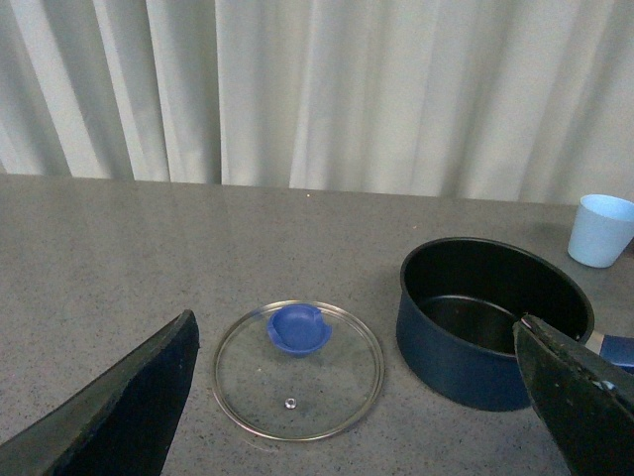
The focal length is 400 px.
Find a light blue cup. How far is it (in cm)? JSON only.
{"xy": [604, 222], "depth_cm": 51.1}
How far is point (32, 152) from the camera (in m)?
0.751
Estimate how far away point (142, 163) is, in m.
0.724
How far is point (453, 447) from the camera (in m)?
0.322
